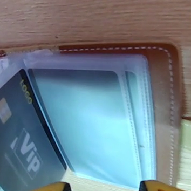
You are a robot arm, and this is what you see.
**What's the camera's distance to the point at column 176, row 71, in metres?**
0.092 m

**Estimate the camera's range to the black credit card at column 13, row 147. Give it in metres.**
0.119 m

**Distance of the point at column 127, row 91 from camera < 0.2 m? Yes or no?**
Yes

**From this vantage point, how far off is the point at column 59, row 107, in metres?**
0.128 m

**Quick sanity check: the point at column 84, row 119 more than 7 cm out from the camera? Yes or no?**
Yes

